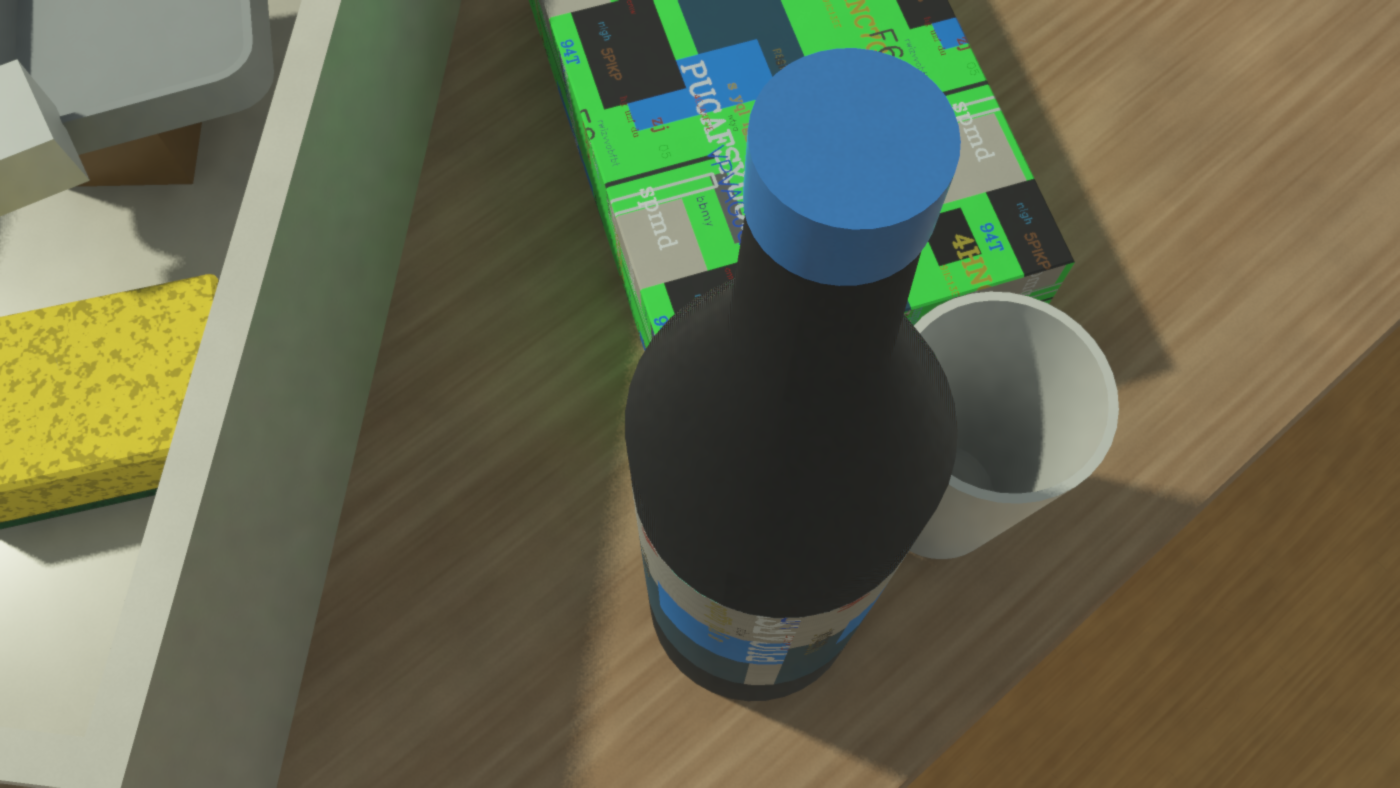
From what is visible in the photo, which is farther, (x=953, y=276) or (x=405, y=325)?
(x=405, y=325)

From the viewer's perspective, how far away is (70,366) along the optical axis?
0.44 meters

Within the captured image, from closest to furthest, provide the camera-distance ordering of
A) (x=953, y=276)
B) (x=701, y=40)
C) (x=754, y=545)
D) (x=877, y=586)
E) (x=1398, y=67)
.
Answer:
(x=754, y=545), (x=877, y=586), (x=953, y=276), (x=701, y=40), (x=1398, y=67)

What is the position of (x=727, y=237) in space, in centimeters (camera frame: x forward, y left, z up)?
(44.1, -1.0, 5.7)

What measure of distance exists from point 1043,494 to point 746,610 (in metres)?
0.11

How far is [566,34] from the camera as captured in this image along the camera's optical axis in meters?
0.47

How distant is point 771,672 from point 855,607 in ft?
0.24

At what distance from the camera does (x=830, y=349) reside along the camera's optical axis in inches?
8.03

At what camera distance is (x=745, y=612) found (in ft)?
0.98

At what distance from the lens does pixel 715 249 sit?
1.442 ft

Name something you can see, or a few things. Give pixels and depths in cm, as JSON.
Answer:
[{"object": "bottle", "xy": [800, 386], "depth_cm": 21.9}]

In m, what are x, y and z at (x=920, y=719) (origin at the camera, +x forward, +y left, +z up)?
(0.436, -0.079, -0.116)

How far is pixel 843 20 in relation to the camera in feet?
1.56

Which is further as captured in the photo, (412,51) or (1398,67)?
(1398,67)

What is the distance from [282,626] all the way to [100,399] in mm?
108

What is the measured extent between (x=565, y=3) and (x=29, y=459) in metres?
0.26

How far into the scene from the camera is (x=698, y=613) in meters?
0.32

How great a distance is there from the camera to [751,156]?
17.1 centimetres
